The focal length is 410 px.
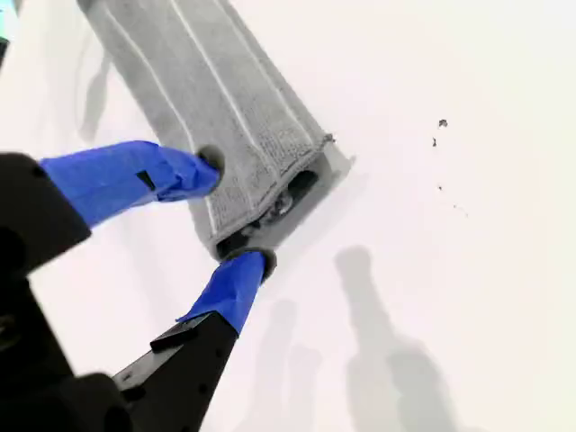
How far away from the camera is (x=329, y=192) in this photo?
0.734 feet

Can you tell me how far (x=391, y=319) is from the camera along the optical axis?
19.4cm

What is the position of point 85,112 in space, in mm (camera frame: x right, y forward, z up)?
(-224, 444, 112)

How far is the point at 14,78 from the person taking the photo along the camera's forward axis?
621 millimetres

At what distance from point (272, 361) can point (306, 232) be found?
0.259ft

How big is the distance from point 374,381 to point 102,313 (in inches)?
11.43

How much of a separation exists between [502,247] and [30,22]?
0.677 meters

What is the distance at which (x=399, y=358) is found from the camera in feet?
0.621

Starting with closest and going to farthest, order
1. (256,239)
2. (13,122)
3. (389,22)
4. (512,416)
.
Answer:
(512,416) → (389,22) → (256,239) → (13,122)

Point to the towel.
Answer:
[208,81]

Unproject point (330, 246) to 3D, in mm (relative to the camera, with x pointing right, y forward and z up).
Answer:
(21, 221, -17)

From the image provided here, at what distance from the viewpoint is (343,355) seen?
209mm

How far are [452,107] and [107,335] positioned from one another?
0.348 meters

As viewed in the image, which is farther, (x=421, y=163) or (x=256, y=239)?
(x=256, y=239)

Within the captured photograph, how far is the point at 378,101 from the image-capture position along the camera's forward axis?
0.682 ft

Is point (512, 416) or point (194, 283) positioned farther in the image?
point (194, 283)

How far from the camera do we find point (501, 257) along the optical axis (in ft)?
0.542

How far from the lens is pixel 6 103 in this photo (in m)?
0.650
